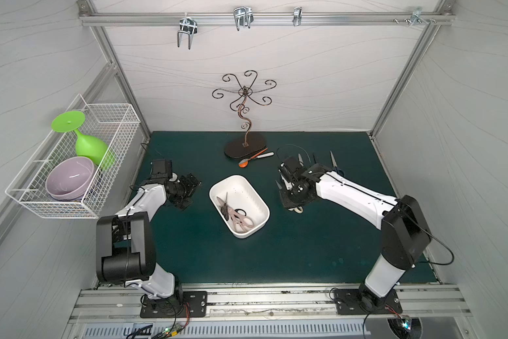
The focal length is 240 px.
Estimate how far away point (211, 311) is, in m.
0.743
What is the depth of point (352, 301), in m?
0.756
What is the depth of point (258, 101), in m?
0.892
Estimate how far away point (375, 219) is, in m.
0.500
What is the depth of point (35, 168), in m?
0.603
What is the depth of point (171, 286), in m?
0.641
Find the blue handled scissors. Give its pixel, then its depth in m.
(334, 163), 1.115 m
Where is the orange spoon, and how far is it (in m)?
(243, 163), 1.108 m
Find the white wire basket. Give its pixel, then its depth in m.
(73, 170), 0.624 m
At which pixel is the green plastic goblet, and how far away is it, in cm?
(95, 148), 64.2 cm
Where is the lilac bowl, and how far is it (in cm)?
(69, 177), 62.8 cm
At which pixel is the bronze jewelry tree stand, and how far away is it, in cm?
(248, 145), 116.5 cm
